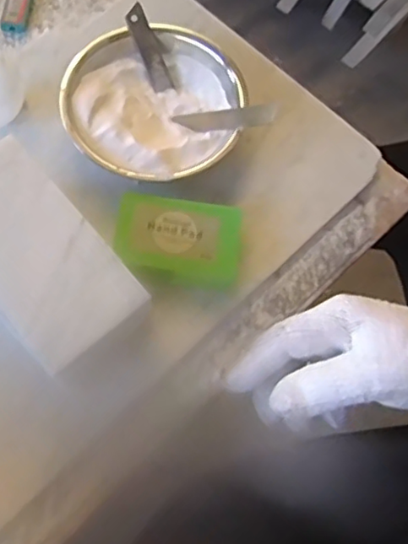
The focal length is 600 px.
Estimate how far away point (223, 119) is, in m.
0.493
